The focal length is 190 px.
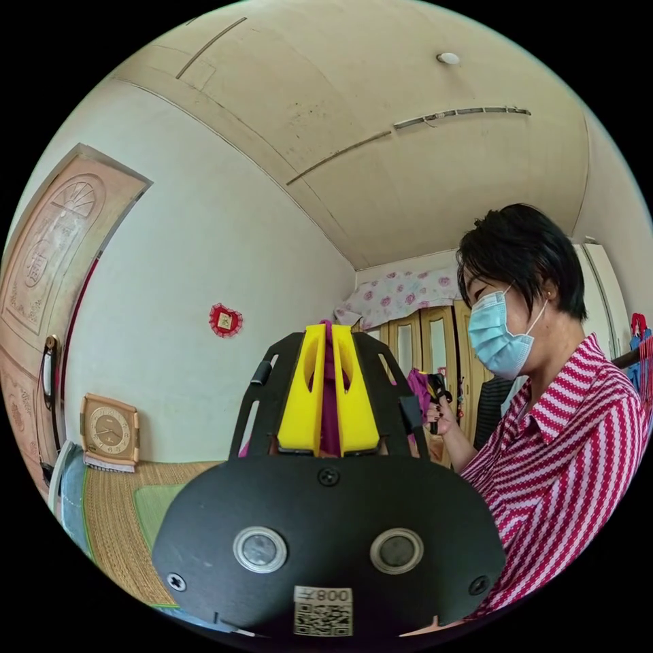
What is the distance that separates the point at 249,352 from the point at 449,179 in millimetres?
3212

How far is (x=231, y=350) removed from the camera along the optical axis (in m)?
1.562

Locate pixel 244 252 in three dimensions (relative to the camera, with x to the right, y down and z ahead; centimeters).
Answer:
(-88.3, -82.0, 175.2)

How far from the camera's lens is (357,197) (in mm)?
2326

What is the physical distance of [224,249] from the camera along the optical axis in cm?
156.0

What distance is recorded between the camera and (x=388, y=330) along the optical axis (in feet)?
8.322

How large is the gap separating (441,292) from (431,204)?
4.414 ft

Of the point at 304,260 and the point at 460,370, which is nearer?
the point at 460,370

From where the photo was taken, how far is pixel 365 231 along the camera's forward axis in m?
2.890

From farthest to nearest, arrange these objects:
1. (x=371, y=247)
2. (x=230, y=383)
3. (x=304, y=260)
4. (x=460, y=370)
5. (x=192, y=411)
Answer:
(x=371, y=247)
(x=304, y=260)
(x=460, y=370)
(x=230, y=383)
(x=192, y=411)

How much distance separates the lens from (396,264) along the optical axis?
3.403 meters

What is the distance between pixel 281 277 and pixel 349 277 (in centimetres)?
172.0

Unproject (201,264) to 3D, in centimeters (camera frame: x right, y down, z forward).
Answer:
(-111.7, -58.3, 136.9)

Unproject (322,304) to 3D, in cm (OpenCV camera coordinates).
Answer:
(-12.2, -39.9, 274.2)

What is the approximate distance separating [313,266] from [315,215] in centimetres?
89.6

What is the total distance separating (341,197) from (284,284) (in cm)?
155.3

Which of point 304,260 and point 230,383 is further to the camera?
point 304,260

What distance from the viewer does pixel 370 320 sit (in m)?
2.627

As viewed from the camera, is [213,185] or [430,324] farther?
[430,324]

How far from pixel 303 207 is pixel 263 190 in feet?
2.487

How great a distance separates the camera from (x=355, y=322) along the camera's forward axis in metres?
2.649

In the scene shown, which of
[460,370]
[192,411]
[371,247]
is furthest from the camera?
[371,247]

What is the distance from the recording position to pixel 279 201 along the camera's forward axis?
2.217m
